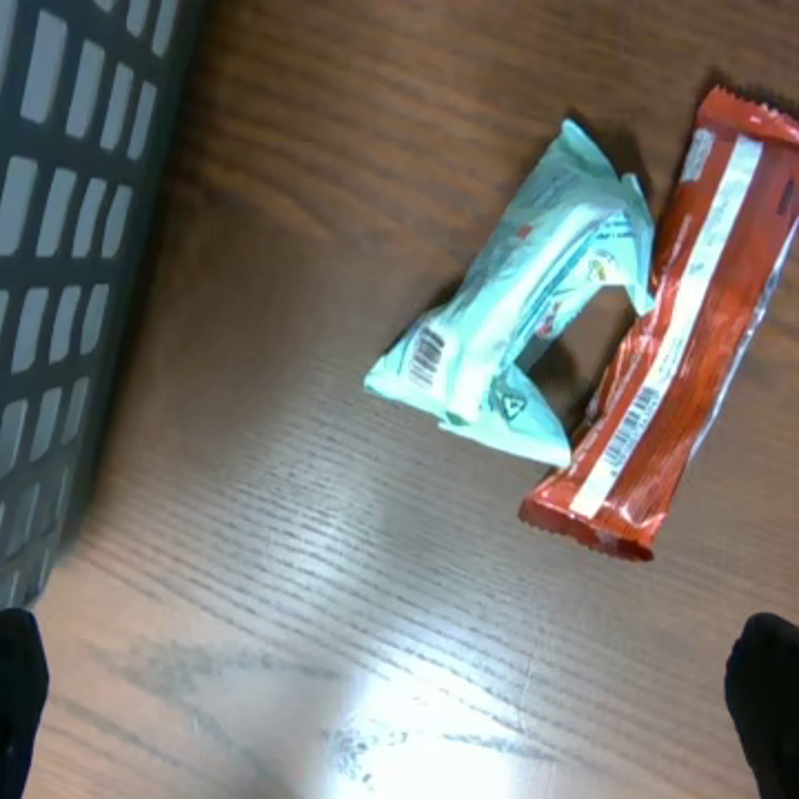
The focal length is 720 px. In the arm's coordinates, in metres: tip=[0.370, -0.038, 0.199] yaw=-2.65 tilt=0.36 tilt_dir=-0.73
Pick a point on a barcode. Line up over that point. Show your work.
Barcode: at (633, 425)
Going straight down, the gripper lands at: (444, 422)
Offset right in the picture ≈ 0.070 m
Offset up in the picture ≈ 0.006 m
Picture right, in the arm's axes = (cos(yaw), sin(yaw)) = (cos(-2.65), sin(-2.65)) = (-0.882, -0.472)
Picture up, in the arm's axes = (-sin(yaw), cos(yaw)) = (0.472, -0.882)
Move = offset right × picture right + offset up × picture up = 0.070 × (-0.882, -0.472) + 0.006 × (0.472, -0.882) = (-0.059, -0.038) m
Target = tip + move = (0.370, -0.038) + (-0.059, -0.038) = (0.311, -0.076) m
Distance to move = √((-0.059)² + (-0.038)²) = 0.070 m
Lined up to begin with (within 0.02 m)? 0.070 ≥ 0.02, so no
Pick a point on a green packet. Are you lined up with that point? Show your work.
Green packet: at (569, 243)
Going straight down, the gripper lands at: (444, 422)
Offset right in the picture ≈ 0.043 m
Offset up in the picture ≈ 0.069 m
Picture right, in the arm's axes = (cos(yaw), sin(yaw)) = (cos(-2.65), sin(-2.65)) = (-0.882, -0.472)
Picture up, in the arm's axes = (-sin(yaw), cos(yaw)) = (0.472, -0.882)
Move = offset right × picture right + offset up × picture up = 0.043 × (-0.882, -0.472) + 0.069 × (0.472, -0.882) = (-0.005, -0.081) m
Target = tip + move = (0.370, -0.038) + (-0.005, -0.081) = (0.365, -0.119) m
Distance to move = √((-0.005)² + (-0.081)²) = 0.081 m
Lined up (within 0.02 m)? 0.081 ≥ 0.02, so no
